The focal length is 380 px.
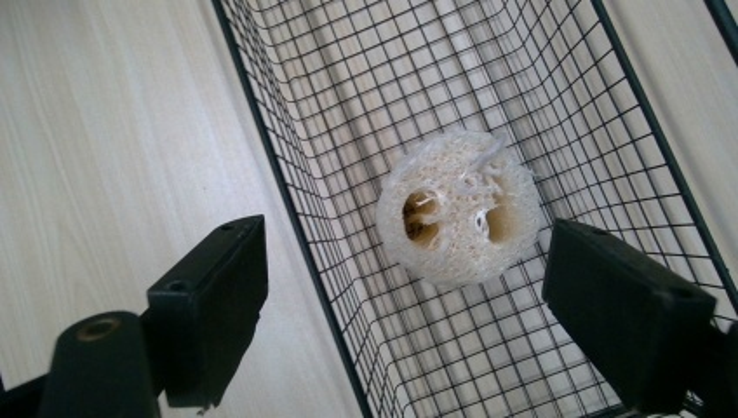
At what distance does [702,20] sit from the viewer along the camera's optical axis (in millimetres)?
220

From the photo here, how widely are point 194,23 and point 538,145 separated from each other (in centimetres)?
23.6

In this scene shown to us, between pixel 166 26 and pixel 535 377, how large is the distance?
0.322 m

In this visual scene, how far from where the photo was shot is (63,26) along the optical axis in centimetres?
26.1

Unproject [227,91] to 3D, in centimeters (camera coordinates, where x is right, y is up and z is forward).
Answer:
(-9.2, 7.7, 24.6)

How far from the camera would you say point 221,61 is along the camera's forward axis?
24.8 cm

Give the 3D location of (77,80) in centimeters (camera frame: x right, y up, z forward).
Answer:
(-19.9, 8.8, 25.7)

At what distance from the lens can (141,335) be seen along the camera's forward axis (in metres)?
0.059

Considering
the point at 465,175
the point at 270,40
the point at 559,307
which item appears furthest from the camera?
the point at 270,40

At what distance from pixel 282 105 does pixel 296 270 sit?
4.15 inches

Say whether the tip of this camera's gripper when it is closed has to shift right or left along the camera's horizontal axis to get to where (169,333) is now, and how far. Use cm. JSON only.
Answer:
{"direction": "left", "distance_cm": 4.2}

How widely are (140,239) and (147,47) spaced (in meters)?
0.129

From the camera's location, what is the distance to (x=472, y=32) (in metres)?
0.232

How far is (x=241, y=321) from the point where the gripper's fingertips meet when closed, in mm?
51

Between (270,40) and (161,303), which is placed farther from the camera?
(270,40)

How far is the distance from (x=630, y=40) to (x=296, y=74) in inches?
8.01

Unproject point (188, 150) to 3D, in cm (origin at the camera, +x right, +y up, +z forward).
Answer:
(-11.7, 3.8, 24.6)

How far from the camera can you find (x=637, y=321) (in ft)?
0.218

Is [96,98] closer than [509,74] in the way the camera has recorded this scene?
No

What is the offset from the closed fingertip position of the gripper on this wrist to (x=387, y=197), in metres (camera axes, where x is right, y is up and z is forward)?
(-0.001, 0.011, 0.036)

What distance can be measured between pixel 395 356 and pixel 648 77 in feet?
0.730

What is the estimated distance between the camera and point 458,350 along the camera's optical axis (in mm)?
222

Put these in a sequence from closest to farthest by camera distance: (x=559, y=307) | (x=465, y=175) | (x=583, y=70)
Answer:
(x=559, y=307), (x=465, y=175), (x=583, y=70)

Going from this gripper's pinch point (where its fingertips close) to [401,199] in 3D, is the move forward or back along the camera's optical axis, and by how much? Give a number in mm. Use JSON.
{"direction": "forward", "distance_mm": 35}

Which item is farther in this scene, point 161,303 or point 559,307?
point 559,307

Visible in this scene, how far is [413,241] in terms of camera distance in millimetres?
152

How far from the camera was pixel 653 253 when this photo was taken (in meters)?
0.214
